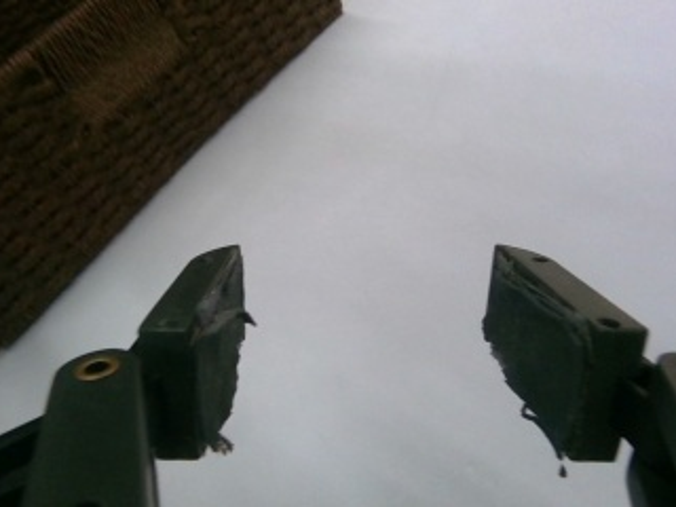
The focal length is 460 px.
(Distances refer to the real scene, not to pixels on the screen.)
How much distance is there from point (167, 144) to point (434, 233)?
201 millimetres

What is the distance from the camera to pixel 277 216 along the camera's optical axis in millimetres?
282

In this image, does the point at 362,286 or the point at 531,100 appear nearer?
the point at 362,286

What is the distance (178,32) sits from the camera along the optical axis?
296 millimetres

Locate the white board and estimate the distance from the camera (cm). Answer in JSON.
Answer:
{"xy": [470, 127], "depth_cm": 27.2}

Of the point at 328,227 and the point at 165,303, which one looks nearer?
the point at 165,303

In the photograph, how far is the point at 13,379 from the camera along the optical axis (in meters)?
0.277

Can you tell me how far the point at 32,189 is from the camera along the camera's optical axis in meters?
0.264

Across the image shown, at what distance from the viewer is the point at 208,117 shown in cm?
33.8

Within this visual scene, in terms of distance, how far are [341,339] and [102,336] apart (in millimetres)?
153

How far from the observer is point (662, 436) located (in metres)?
0.063

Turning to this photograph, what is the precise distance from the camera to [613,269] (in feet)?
0.656

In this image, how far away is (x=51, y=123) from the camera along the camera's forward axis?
0.259 meters

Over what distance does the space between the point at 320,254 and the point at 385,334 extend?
6.3 cm

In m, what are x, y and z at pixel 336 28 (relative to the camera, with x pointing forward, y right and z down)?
(0.381, -0.001, -0.188)

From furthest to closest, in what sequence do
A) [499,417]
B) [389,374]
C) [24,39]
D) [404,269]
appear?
[24,39] → [404,269] → [389,374] → [499,417]

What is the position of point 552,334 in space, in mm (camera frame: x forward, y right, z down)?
(80, 37, 14)

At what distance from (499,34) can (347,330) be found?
22.9 cm

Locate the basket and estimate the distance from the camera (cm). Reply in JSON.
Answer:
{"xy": [7, 180], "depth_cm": 25.2}
